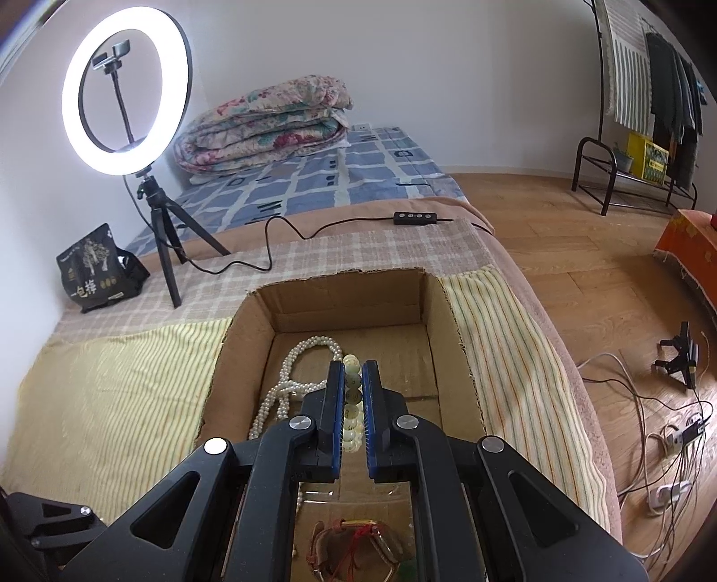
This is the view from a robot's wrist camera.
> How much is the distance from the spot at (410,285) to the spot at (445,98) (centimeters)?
143.5 centimeters.
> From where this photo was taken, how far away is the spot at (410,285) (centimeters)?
23.0 centimeters.
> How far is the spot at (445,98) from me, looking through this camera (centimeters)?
111.6 centimeters.
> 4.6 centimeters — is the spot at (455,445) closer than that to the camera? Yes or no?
No.
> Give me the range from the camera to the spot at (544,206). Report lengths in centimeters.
104.5 centimeters.
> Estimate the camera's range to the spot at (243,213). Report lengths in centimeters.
59.0 centimeters.
